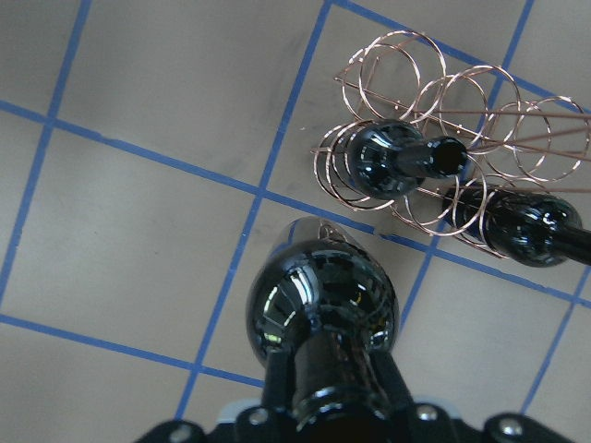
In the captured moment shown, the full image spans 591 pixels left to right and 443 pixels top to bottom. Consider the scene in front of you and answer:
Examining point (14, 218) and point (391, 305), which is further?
point (14, 218)

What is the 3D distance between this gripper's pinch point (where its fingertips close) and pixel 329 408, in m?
0.050

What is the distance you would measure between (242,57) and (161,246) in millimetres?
241

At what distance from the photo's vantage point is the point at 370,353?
0.501ft

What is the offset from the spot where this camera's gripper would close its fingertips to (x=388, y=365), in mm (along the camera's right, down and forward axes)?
(19, -10, -16)

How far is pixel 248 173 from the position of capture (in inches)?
20.08

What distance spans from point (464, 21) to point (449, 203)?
0.222 metres

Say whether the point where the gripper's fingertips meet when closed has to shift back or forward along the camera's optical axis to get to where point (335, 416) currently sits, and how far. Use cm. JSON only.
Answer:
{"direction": "back", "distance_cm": 4.9}

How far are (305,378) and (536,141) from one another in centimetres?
55.1

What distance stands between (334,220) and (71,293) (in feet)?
1.076

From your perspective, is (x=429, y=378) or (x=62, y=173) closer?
(x=62, y=173)

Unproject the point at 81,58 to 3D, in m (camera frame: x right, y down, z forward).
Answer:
(-0.238, -0.174, 0.462)

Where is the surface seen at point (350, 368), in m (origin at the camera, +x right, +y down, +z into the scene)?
(0.015, 0.046, 0.129)

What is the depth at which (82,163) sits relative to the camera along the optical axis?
481 millimetres

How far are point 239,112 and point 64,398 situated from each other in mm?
413

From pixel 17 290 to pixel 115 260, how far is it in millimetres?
117

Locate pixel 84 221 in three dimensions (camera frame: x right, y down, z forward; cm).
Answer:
(-25.0, 0.4, 49.3)

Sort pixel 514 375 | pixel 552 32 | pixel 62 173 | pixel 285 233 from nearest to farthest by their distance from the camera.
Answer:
pixel 285 233 < pixel 62 173 < pixel 552 32 < pixel 514 375

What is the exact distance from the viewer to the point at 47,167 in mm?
477

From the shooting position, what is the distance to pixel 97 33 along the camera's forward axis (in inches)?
18.11

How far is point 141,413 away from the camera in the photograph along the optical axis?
0.545 m

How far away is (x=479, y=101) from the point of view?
536 mm

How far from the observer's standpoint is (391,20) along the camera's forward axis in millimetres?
504

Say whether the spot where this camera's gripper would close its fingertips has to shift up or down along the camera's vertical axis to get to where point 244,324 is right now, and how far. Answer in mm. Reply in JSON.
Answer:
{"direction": "down", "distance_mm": 74}

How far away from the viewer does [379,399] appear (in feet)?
0.387

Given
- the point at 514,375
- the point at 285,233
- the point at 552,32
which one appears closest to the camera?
the point at 285,233

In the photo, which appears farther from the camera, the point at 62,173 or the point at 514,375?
the point at 514,375
